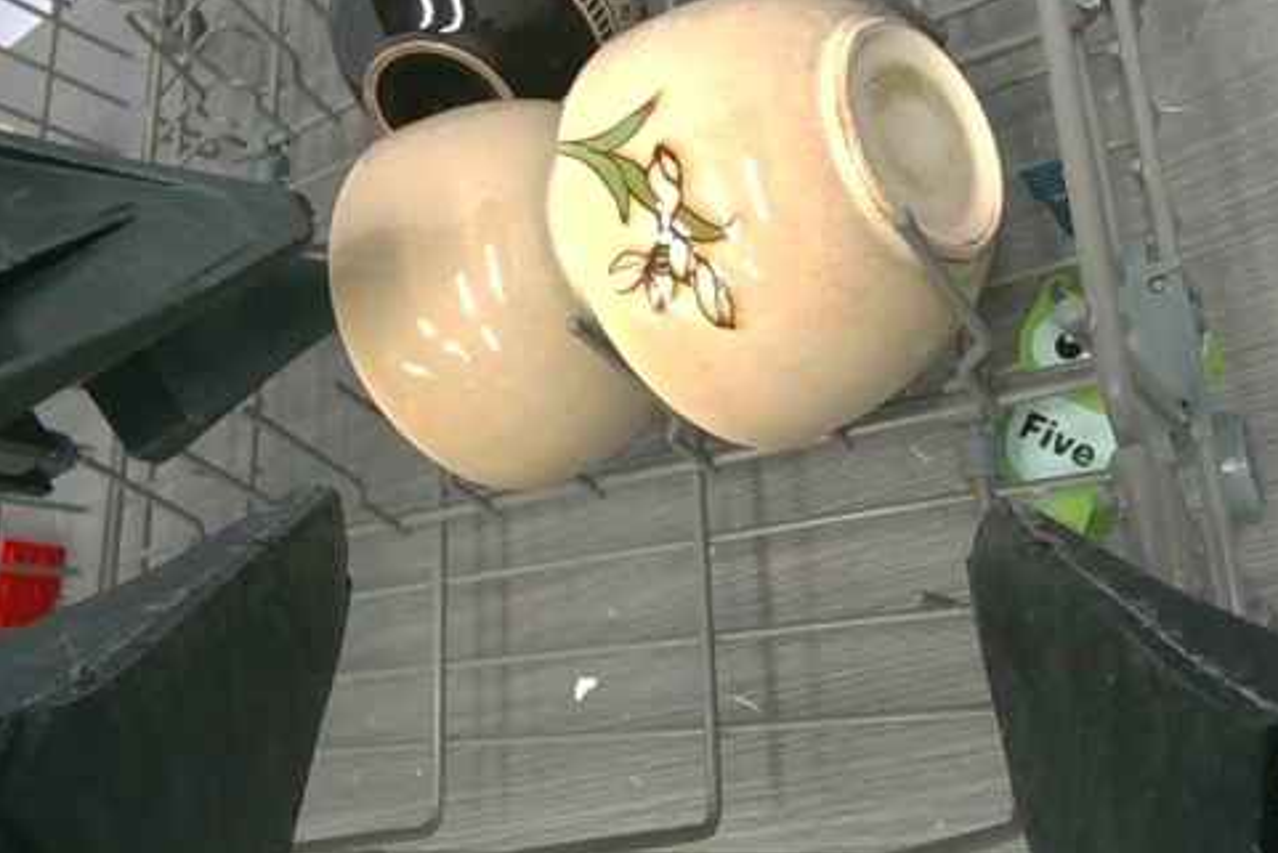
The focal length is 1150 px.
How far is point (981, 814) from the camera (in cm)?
31.5
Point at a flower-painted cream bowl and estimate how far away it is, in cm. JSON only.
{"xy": [774, 120], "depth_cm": 24.1}
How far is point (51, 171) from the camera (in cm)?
23.6
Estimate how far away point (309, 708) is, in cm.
13.5
